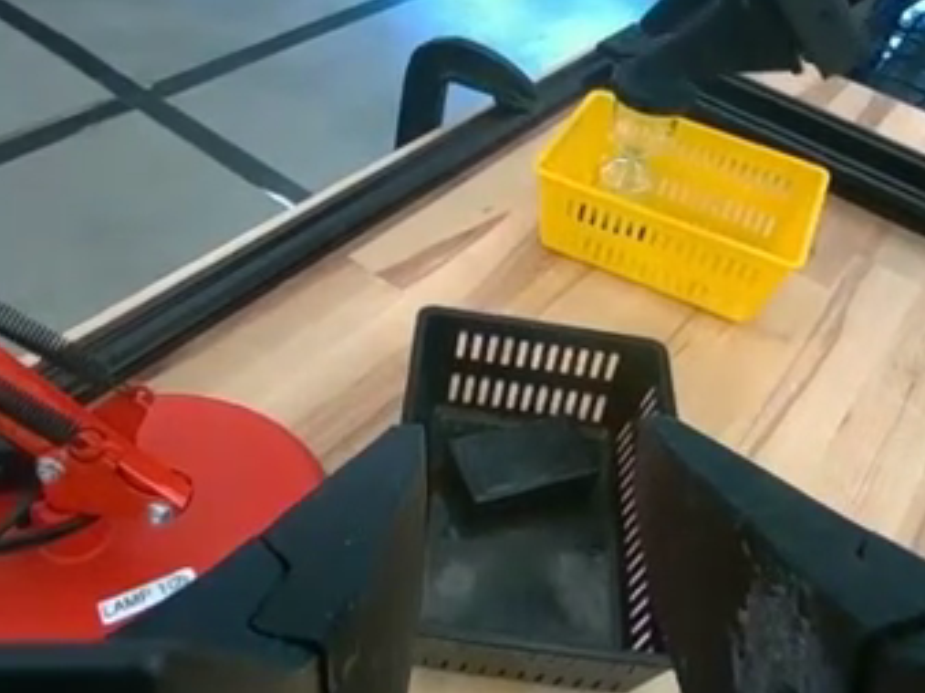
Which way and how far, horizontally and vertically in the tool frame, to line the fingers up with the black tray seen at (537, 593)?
right by 2.0 cm; down by 17.6 cm
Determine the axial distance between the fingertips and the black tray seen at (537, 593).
19.8 cm
